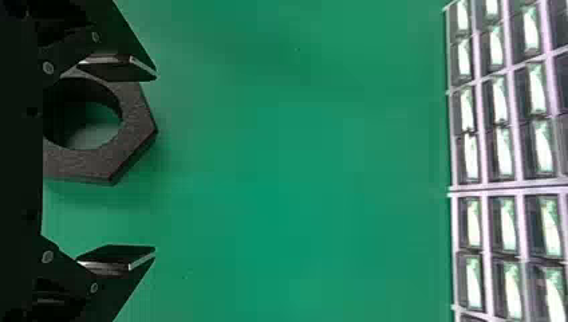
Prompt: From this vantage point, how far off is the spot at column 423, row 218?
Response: 16.1 inches

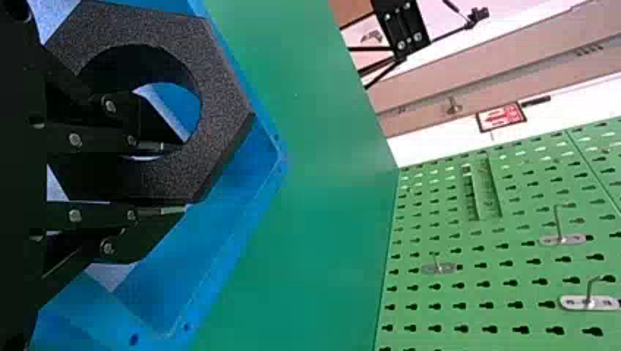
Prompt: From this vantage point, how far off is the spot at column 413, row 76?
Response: 73.5 inches

